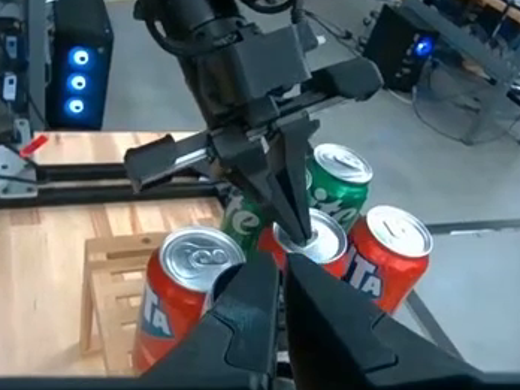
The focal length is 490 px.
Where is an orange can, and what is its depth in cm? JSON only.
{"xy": [197, 251], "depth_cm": 30.5}
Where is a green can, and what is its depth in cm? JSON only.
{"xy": [341, 171], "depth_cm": 41.6}
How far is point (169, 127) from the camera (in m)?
2.464
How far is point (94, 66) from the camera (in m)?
2.013
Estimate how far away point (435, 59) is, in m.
3.475
